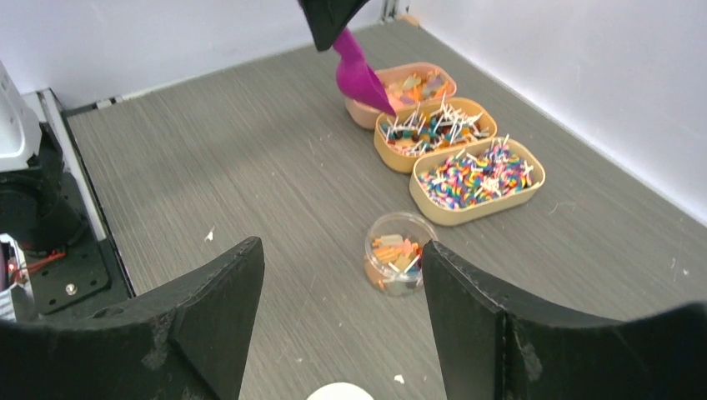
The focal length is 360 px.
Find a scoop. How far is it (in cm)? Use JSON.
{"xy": [362, 87], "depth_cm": 42.0}
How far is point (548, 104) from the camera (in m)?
0.67
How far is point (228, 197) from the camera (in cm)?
49.2
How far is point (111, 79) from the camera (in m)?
0.64
